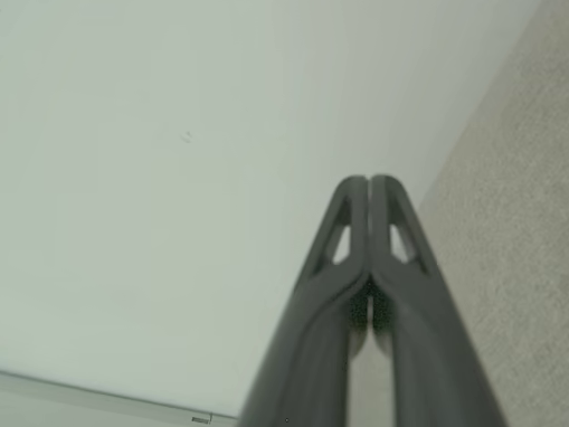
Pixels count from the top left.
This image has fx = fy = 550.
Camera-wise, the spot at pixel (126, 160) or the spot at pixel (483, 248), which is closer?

The spot at pixel (483, 248)

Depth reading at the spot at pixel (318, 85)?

65 centimetres

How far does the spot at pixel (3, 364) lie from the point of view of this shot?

104 centimetres

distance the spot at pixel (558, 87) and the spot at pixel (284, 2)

38 centimetres

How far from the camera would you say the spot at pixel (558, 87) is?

28 centimetres

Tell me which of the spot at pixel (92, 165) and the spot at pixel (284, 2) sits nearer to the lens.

The spot at pixel (284, 2)

